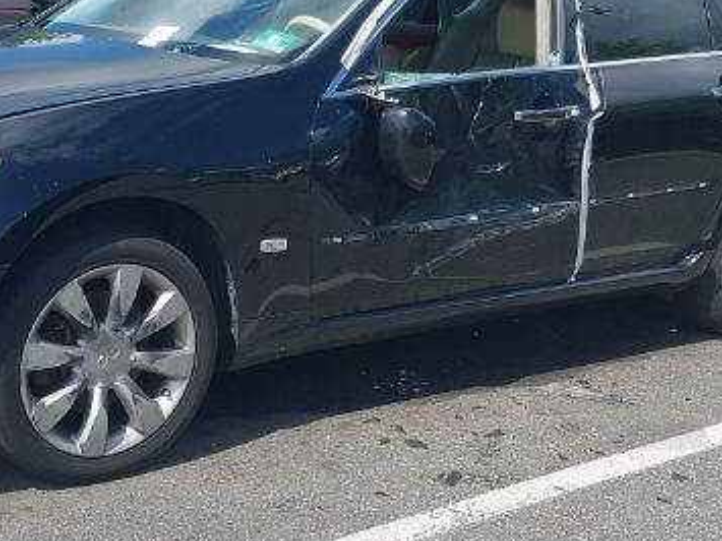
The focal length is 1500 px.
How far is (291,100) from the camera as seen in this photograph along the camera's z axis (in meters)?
4.54

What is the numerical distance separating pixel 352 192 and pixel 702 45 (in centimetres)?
204

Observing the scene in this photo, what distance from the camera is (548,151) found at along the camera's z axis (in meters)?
5.26

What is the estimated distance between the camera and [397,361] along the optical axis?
5.67 meters

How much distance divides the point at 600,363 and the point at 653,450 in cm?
99

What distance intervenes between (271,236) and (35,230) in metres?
0.79

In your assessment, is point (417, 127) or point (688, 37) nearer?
point (417, 127)

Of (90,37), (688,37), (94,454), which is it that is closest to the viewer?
(94,454)

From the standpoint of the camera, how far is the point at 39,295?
4024mm

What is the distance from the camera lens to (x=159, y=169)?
13.8 feet

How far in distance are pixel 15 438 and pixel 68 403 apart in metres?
0.18

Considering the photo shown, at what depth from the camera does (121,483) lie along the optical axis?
14.1 ft

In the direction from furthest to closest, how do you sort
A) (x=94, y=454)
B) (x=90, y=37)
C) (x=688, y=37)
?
(x=688, y=37), (x=90, y=37), (x=94, y=454)

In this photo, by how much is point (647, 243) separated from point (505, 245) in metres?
0.85

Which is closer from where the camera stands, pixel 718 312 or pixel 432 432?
pixel 432 432

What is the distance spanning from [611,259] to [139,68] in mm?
2036

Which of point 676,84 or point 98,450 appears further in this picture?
point 676,84

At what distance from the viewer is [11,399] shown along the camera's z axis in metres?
4.04

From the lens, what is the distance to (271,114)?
4.48 m

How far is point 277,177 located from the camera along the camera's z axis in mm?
4470

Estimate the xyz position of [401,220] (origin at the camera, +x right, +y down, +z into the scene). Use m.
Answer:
(0.13, -0.16, 4.82)

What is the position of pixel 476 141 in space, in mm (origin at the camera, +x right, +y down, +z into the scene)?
(386, -432, 5026)

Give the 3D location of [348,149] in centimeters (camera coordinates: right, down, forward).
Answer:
(-4, -38, 466)
